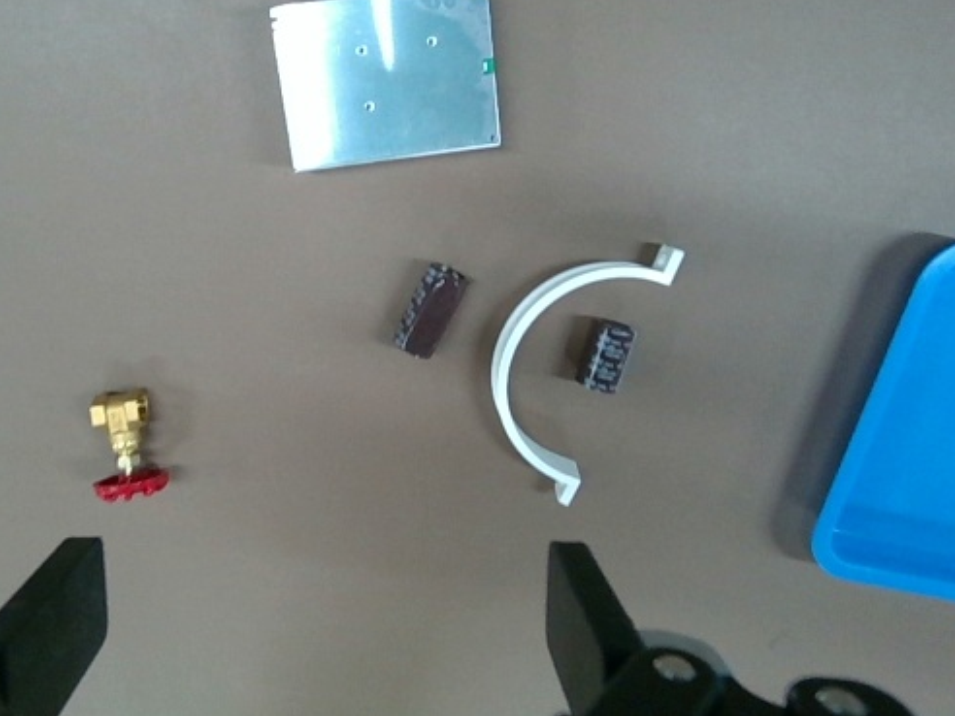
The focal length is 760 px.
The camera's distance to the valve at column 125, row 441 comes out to 53.1 cm.
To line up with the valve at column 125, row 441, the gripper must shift left.
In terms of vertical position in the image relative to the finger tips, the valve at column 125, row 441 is further up.
